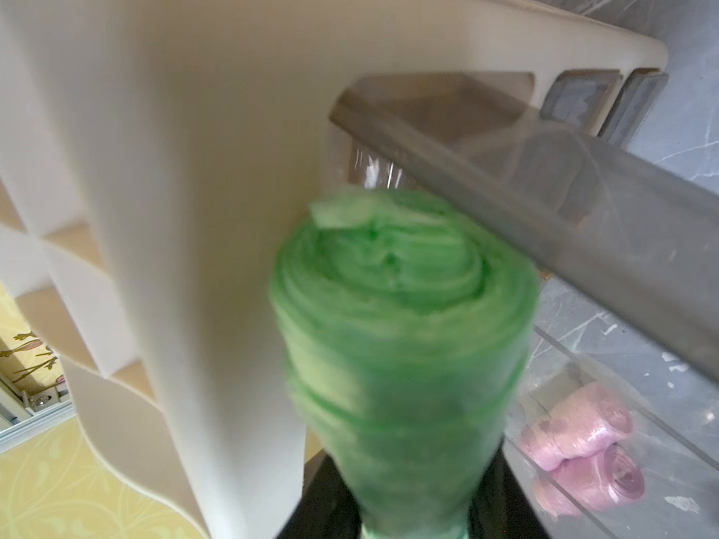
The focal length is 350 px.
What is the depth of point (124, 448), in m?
0.163
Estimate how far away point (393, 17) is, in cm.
5.8
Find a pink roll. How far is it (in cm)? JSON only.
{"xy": [589, 422], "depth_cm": 26.3}
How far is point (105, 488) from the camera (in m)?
0.502
